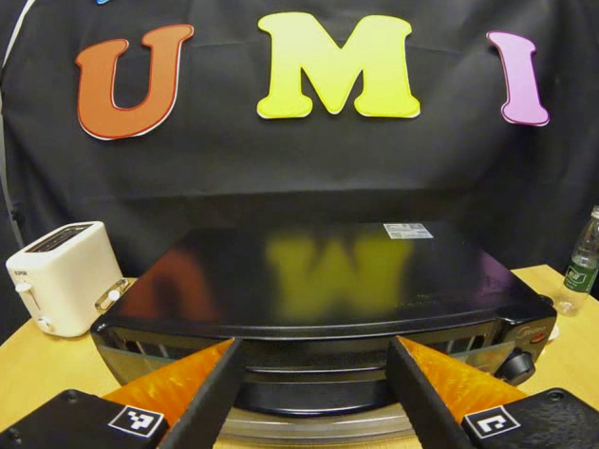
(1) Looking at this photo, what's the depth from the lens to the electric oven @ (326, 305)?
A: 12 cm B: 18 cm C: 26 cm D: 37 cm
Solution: B
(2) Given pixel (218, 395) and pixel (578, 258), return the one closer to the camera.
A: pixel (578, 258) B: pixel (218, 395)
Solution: B
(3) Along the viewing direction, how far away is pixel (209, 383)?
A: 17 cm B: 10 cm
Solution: B
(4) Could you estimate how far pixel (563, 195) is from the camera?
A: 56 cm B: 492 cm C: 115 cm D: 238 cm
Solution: A
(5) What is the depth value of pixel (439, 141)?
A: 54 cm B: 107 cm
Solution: A
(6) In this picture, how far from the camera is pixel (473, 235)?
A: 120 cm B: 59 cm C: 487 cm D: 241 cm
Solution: B
